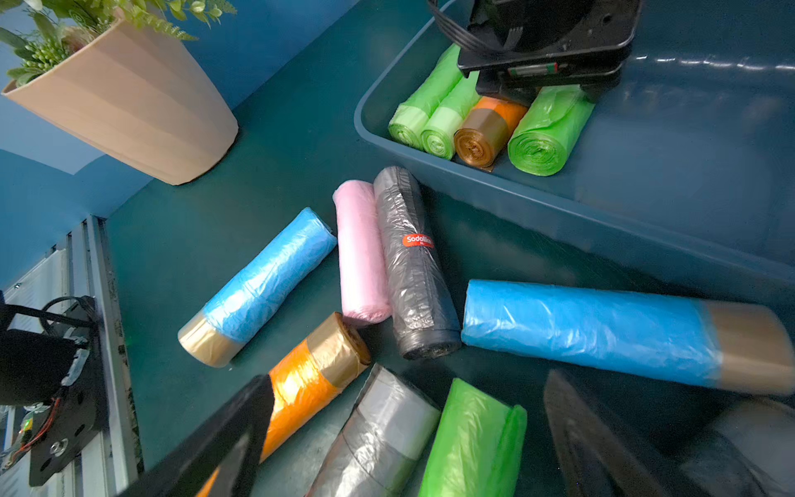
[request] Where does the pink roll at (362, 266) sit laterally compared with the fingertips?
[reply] left 1.3 inches
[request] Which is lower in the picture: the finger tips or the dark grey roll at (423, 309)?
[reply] the finger tips
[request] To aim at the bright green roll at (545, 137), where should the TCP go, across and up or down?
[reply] right 4.4 inches, up 2.2 inches
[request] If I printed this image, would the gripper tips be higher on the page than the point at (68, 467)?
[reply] yes
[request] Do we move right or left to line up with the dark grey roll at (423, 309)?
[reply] right
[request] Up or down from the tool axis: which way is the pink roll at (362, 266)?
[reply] down
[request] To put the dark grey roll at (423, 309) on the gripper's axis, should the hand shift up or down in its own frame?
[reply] down
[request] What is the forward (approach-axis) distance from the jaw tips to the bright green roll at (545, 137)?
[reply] about 6.6 inches
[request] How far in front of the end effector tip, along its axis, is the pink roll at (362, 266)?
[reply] about 5.4 inches
